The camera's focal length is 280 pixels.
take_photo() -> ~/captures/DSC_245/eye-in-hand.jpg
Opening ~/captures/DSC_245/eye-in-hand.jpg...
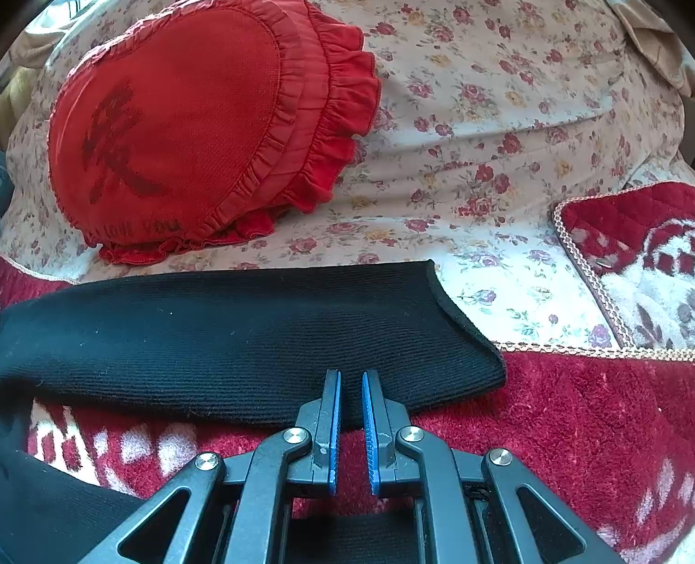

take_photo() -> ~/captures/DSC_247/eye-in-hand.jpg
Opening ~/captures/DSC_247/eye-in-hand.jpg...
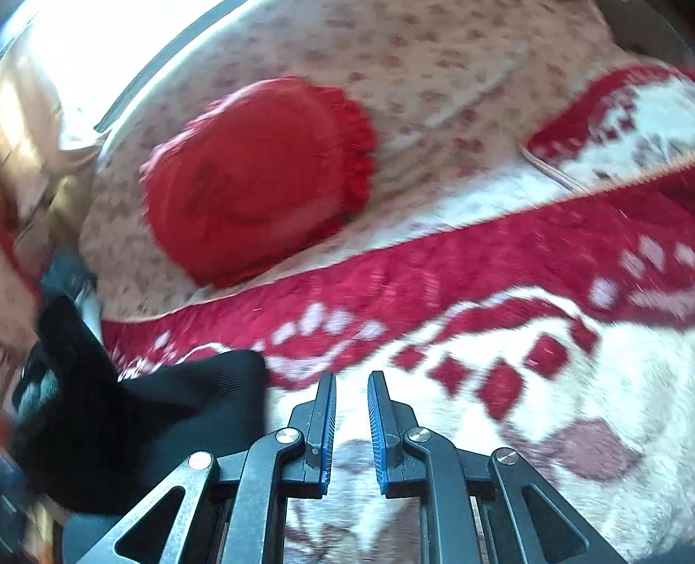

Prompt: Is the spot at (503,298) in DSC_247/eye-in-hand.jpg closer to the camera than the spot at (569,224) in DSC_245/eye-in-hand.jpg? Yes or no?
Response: yes

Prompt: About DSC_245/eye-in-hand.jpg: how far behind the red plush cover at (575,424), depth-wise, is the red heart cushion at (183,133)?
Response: 10.3 cm

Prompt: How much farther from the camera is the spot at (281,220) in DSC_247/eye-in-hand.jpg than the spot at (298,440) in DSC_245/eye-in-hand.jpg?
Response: 32.9 cm

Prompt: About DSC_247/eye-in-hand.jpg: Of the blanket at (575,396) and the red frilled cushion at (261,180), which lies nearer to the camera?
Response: the blanket

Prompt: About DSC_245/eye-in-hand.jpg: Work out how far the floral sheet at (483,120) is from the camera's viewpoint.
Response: 25.5 cm

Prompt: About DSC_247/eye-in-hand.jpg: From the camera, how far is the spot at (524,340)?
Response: 12.9 cm

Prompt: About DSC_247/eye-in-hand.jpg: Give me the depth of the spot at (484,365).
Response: 13.5 cm

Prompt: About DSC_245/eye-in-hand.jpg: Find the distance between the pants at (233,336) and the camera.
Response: 13.7 cm

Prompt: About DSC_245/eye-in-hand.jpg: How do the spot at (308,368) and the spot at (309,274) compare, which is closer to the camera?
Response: the spot at (308,368)

